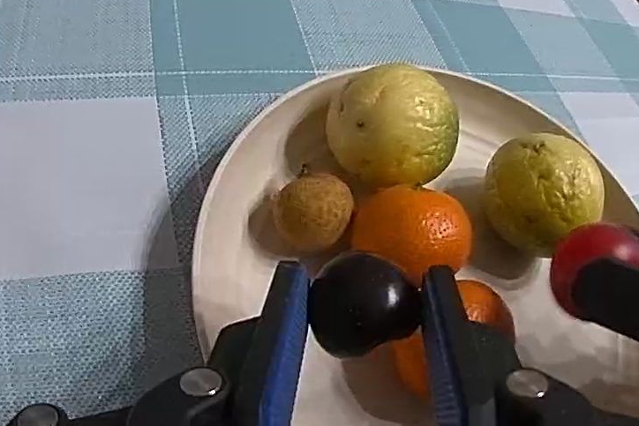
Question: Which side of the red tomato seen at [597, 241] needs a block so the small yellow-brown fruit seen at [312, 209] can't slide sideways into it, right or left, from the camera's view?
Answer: Left

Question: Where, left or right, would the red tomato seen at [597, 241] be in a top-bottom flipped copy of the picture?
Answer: Right

